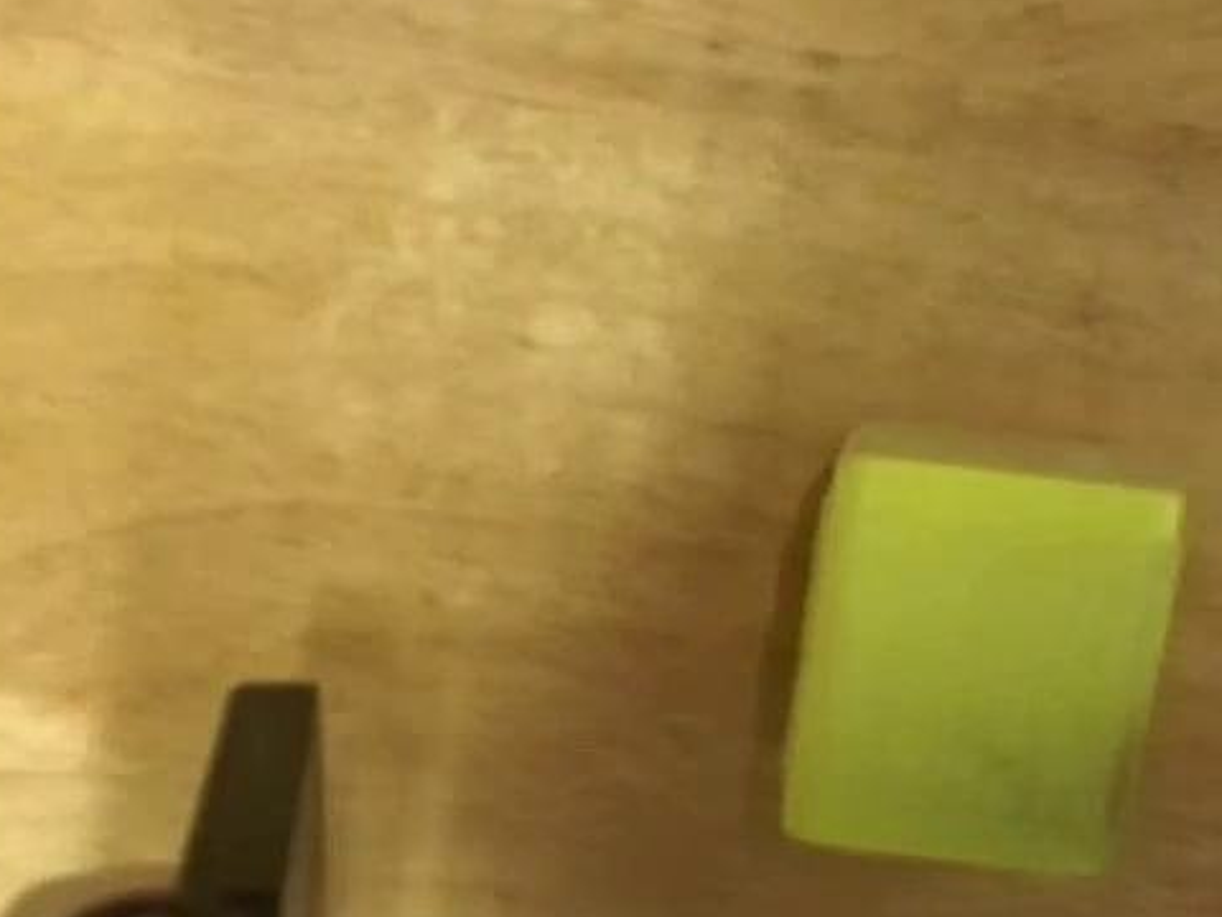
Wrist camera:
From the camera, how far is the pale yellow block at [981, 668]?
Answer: ~15.4cm.
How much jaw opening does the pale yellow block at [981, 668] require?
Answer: ~3.0cm.
